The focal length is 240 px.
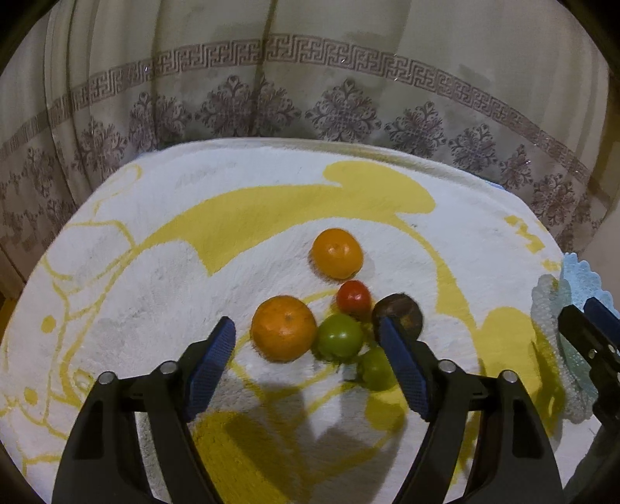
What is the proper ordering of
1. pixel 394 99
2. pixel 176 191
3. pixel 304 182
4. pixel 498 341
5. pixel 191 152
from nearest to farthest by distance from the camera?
pixel 498 341
pixel 176 191
pixel 304 182
pixel 191 152
pixel 394 99

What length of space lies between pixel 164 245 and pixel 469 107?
0.552 metres

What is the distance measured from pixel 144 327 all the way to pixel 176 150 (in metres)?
0.287

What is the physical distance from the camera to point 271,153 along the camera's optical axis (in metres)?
0.318

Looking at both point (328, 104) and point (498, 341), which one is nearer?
point (498, 341)

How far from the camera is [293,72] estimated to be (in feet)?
0.972

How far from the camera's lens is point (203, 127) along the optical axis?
1.234 ft

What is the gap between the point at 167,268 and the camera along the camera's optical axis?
16.6 centimetres

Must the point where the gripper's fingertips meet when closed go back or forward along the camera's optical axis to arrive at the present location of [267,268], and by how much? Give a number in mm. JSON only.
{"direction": "forward", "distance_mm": 51}

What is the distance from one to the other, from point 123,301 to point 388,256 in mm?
226

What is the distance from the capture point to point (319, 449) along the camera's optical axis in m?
0.102

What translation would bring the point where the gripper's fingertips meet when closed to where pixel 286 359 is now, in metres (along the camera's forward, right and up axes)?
(0.002, -0.012, -0.027)

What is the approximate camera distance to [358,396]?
126 millimetres

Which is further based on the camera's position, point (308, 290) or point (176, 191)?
point (176, 191)

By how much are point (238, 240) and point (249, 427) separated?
0.470 ft

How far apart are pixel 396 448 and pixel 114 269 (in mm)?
252

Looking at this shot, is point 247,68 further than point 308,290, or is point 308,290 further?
point 247,68

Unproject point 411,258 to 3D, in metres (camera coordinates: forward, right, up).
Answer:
(0.208, 0.097, -0.002)

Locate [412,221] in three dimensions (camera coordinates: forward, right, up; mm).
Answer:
(245, 116, 39)

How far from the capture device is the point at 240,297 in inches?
6.38

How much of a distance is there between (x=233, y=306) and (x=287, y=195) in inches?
5.35

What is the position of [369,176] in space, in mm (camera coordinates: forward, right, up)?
(302, 83, 107)

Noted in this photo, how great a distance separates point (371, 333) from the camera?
0.154 meters

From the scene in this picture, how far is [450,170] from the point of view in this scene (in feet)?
1.094

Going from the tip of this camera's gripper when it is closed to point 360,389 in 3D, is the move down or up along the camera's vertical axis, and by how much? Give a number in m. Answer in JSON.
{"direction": "down", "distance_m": 0.048}

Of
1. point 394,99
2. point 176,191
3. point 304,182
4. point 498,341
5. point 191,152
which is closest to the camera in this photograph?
point 498,341

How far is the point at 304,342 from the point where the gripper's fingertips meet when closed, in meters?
0.014
